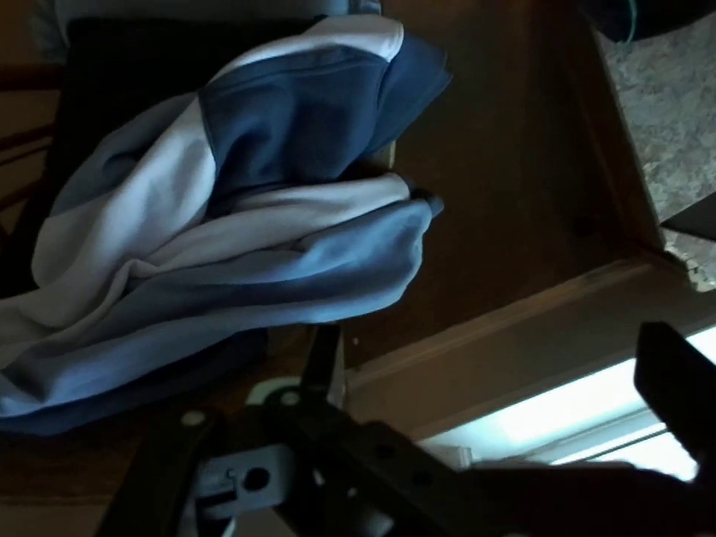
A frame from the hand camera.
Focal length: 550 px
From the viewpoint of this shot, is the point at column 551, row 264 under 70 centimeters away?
no
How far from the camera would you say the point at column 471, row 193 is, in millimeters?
Around 1289 millimeters.
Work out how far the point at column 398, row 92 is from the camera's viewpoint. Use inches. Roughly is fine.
That's 22 inches.
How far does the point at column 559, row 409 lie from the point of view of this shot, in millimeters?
The camera is 825 millimeters from the point at column 559, row 409.
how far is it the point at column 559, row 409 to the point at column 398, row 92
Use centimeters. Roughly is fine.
Roughly 55 centimeters.
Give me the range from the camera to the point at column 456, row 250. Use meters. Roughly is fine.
That's 1.33 meters.
